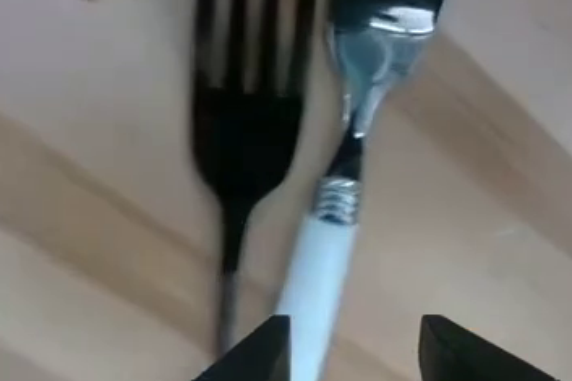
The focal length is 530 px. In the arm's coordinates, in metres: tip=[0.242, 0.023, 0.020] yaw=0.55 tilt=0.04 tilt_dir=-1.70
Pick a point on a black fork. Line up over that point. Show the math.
Black fork: at (235, 119)
Where the gripper would land: (363, 281)
Gap right in the picture ≈ -0.030 m
Gap up in the picture ≈ 0.042 m
Picture right, in the arm's axes = (cos(yaw), sin(yaw)) = (cos(0.55), sin(0.55)) = (0.853, 0.523)
Picture up, in the arm's axes = (-sin(yaw), cos(yaw)) = (-0.523, 0.853)
Move = gap right · picture right + gap up · picture up = -0.030 · (0.853, 0.523) + 0.042 · (-0.523, 0.853) = (-0.048, 0.020) m
Goal = tip + move = (0.242, 0.023) + (-0.048, 0.020) = (0.194, 0.043) m
Length of the move = √((-0.048)² + 0.020²) = 0.052 m
Lined up before the move (within 0.02 m)? 0.052 ≥ 0.02, so no
